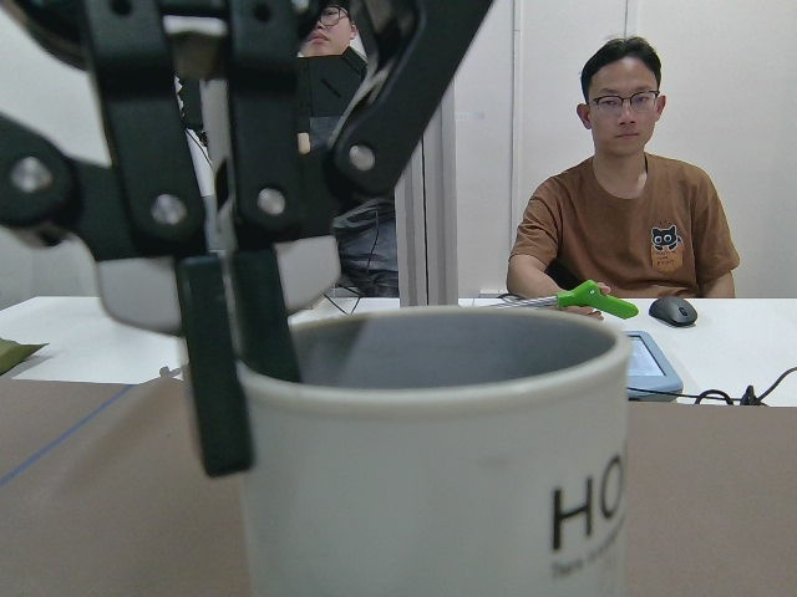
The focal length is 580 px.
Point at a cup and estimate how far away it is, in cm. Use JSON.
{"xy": [441, 459], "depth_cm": 9.5}
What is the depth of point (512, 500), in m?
0.098
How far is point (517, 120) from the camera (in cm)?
235.7
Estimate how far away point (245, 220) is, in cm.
12.1
